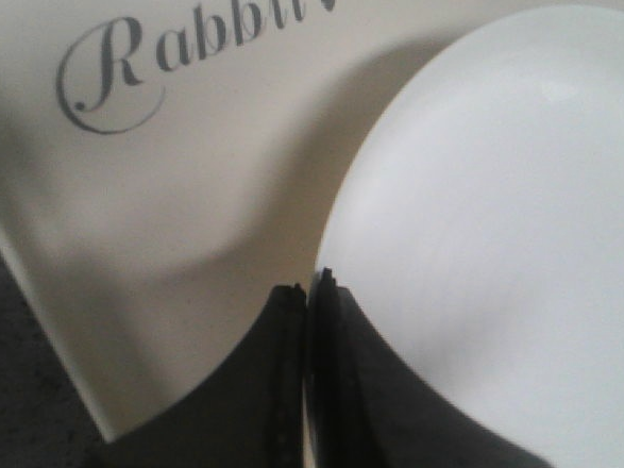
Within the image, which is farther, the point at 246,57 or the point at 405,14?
the point at 405,14

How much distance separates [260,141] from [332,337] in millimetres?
81

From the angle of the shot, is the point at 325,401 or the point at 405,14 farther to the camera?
the point at 405,14

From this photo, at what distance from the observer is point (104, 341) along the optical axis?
5.44 inches

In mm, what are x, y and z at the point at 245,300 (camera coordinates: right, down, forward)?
(-19, 19, 153)

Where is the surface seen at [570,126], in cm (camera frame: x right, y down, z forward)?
(8.9, -3.7, 17.8)

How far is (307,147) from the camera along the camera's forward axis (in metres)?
0.166

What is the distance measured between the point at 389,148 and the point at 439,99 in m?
0.023

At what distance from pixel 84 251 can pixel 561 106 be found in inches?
6.18

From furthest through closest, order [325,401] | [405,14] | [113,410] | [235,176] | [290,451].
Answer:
[405,14]
[235,176]
[113,410]
[325,401]
[290,451]

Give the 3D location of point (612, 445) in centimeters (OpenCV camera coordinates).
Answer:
(10.3, 7.2, 18.4)

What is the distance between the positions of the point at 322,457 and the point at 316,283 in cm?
4.6

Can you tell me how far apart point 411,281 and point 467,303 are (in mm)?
22

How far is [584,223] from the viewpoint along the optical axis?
0.596 ft

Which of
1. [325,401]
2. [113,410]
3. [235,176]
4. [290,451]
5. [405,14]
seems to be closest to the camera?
[290,451]

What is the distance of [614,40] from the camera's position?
0.169 meters

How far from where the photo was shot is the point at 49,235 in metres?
0.137

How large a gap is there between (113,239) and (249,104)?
0.057 metres

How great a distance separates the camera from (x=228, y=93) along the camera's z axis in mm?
159

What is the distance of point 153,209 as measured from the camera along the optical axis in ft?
0.484

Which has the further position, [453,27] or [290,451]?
[453,27]

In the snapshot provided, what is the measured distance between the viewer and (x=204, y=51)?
0.520ft

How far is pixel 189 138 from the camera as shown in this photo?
0.153 m
